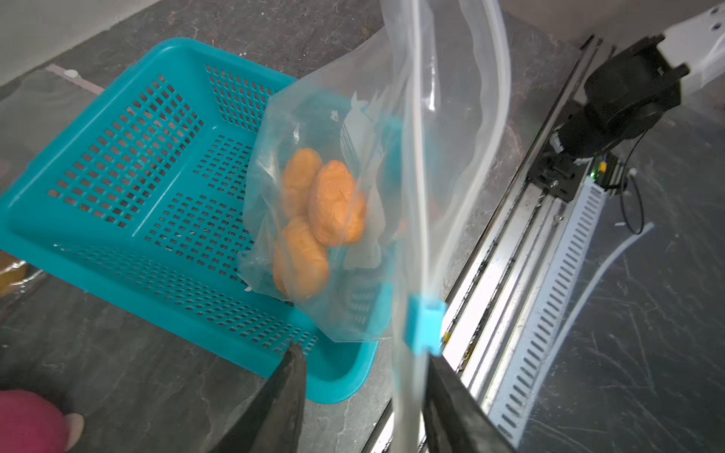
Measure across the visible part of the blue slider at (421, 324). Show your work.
Physical span ≈ 1.1 cm
Endpoints: (405, 322), (442, 327)
Apparent span = √((442 − 405)² + (327 − 322)²) = 37 px
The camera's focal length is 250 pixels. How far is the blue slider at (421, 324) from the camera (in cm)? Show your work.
Distance from the camera = focal length × physical span / apparent span = 250 × 1.1 / 37 = 7.4 cm
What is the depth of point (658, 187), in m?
0.41
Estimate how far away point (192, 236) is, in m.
0.32
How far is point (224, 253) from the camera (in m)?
0.32
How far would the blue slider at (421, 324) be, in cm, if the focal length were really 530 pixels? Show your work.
Distance from the camera = focal length × physical span / apparent span = 530 × 1.1 / 37 = 15.8 cm
